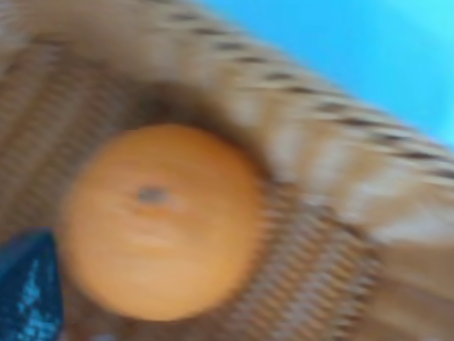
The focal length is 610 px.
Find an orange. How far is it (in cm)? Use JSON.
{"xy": [159, 219], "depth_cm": 25.2}
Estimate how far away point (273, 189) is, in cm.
31.8
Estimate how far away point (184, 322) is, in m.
0.314
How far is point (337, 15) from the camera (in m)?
0.326
